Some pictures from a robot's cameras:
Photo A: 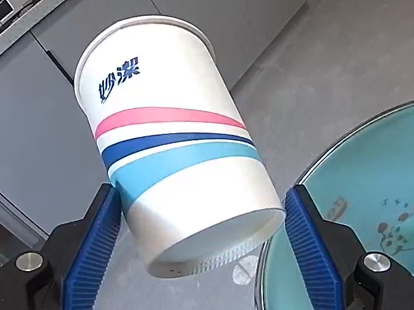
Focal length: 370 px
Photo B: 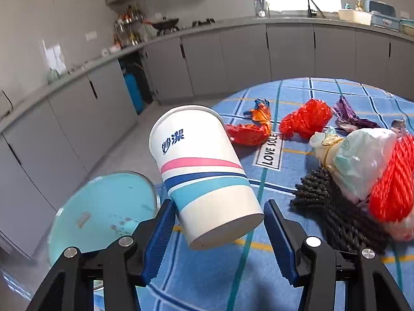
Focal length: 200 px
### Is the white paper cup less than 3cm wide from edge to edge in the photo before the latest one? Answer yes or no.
no

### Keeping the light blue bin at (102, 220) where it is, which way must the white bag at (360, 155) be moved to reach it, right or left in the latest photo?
left

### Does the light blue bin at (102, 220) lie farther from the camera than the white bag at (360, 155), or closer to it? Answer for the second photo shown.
farther

